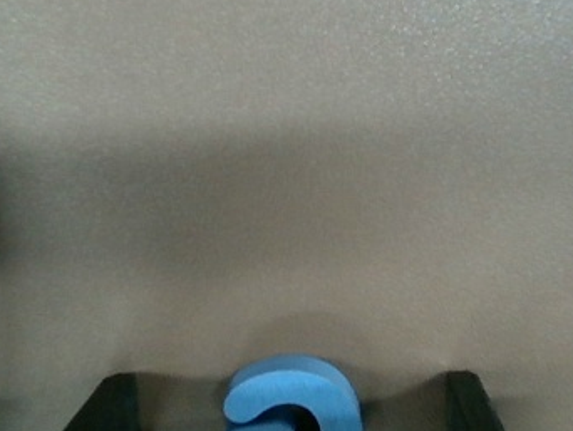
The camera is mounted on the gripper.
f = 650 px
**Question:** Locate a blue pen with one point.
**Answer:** No blue pen visible

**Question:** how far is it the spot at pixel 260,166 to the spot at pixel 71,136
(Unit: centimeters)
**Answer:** Roughly 4.2 centimetres

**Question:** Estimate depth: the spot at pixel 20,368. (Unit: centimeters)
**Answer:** Roughly 15.5 centimetres

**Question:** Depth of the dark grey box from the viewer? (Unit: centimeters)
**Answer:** Dark grey box not found

